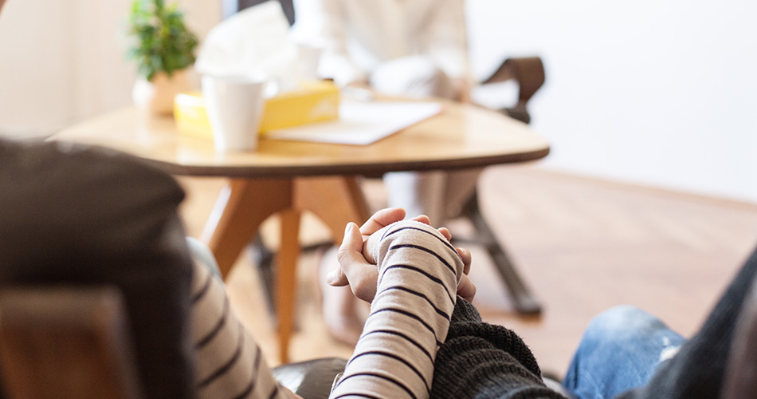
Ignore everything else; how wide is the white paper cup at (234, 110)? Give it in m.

0.07 metres

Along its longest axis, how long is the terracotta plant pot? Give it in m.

0.09 metres

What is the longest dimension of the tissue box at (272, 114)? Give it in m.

0.22 metres

